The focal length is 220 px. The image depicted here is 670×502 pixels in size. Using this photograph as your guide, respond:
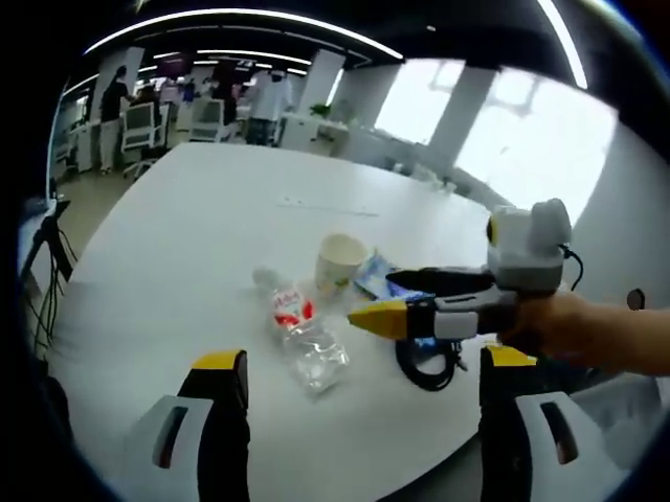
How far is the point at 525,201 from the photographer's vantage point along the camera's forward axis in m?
1.855

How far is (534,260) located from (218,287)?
361 mm

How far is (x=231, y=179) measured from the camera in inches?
20.71

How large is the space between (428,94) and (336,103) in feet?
9.845

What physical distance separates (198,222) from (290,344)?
321 millimetres

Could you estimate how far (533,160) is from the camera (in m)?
1.684

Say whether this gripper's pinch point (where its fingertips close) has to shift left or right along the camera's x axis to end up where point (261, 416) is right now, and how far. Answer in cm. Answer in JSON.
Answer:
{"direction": "left", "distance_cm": 9.6}

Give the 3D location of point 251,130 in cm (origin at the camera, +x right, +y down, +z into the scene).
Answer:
(-130.4, -157.3, 216.5)

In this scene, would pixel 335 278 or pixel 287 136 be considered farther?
pixel 287 136

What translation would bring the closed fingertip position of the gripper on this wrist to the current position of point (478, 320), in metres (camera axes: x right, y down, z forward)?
(0.091, -0.005, 0.016)

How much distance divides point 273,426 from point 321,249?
0.227 m

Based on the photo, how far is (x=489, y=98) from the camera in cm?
194.5

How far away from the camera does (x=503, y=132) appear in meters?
1.925

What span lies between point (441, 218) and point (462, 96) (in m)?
2.770

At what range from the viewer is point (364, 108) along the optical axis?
167.58 inches

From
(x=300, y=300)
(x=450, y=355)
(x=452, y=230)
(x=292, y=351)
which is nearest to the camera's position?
(x=292, y=351)

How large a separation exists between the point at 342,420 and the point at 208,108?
2837 mm

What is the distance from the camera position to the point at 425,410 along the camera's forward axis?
0.231 metres

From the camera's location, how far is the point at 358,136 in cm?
195.8

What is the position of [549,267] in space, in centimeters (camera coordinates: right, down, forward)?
(14.5, 0.7, 12.3)

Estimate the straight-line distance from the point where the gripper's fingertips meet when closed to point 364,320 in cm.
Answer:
4.7

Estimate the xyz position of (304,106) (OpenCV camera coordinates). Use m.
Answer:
(-1.307, -3.686, 4.343)

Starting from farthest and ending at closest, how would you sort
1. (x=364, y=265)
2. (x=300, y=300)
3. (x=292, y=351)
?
(x=364, y=265)
(x=300, y=300)
(x=292, y=351)

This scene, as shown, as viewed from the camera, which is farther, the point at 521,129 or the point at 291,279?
the point at 521,129

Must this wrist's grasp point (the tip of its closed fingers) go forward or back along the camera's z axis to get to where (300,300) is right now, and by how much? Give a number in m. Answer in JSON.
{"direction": "forward", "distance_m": 0.117}

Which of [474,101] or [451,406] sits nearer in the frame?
[451,406]

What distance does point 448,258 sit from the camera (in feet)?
1.964
